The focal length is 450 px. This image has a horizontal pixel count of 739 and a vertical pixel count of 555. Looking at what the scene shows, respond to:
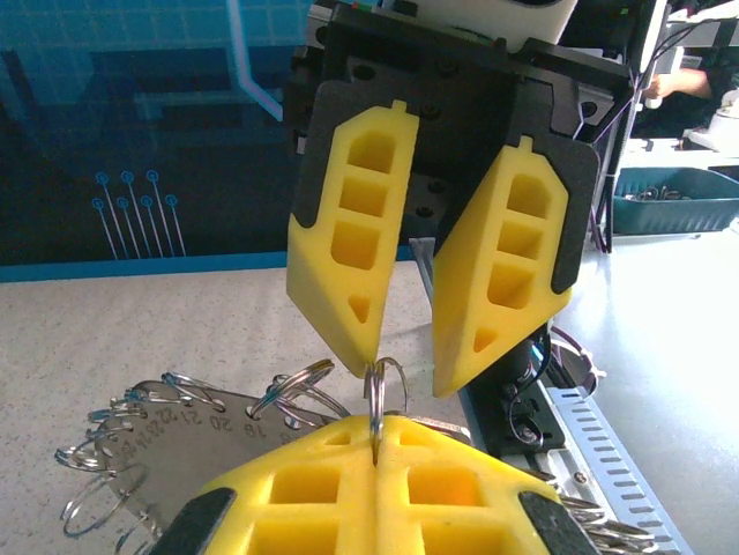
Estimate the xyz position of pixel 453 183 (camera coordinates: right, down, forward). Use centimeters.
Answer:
(2.9, -3.3, 15.7)

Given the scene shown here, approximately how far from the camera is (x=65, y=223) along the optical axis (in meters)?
0.687

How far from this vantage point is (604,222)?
687 mm

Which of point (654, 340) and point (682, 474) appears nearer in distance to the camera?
point (682, 474)

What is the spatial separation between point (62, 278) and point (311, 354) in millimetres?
436

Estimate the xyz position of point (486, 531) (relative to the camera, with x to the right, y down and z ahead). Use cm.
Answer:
(1.5, 3.3, 5.9)

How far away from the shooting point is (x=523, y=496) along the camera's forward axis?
62mm

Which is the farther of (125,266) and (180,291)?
(125,266)

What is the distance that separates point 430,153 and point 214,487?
11.7cm

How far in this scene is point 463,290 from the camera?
11.3 cm

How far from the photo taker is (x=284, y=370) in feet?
1.596

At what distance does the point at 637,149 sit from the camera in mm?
1065

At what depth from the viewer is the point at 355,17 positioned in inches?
4.56

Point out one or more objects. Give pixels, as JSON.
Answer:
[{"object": "numbered metal plate", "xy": [202, 434]}, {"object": "keyring", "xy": [375, 399]}]

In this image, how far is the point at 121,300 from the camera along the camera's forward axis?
61.0cm

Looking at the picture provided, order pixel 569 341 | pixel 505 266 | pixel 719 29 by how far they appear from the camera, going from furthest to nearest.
pixel 719 29 > pixel 569 341 > pixel 505 266

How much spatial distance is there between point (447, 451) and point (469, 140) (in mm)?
98

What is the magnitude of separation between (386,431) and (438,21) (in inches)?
4.51
